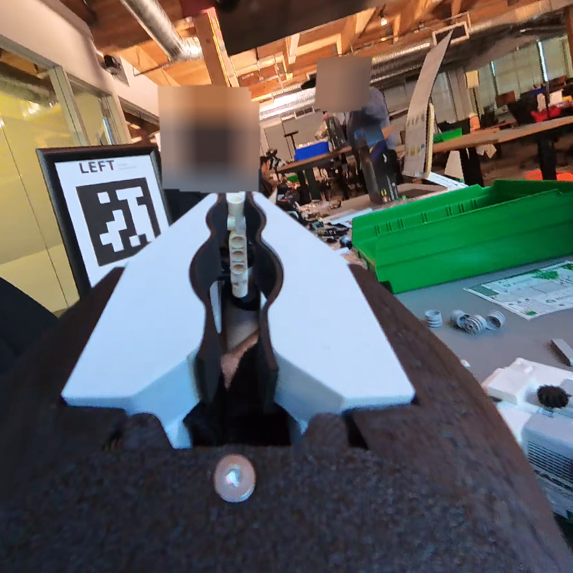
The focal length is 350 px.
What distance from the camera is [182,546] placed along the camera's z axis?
1.87 inches

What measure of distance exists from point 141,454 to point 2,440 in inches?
0.97

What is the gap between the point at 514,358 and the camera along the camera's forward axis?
1.254 ft

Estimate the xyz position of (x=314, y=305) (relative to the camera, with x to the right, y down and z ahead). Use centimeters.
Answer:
(0.6, 0.3, 8.6)

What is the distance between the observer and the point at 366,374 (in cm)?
7.3

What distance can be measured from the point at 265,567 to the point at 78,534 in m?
0.024

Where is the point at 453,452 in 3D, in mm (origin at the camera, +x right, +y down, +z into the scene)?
(25, 25, 64)

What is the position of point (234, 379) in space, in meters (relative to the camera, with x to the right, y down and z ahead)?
(-0.030, 0.049, 0.204)

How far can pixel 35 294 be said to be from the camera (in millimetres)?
2184

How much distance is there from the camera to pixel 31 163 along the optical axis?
2.255 m

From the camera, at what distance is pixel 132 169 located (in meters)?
0.653

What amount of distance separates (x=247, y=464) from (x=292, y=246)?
6.0 cm

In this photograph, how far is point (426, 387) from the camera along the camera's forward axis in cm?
7.3

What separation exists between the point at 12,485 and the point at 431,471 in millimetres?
63

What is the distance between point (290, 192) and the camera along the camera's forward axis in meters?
2.309

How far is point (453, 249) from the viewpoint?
557 mm
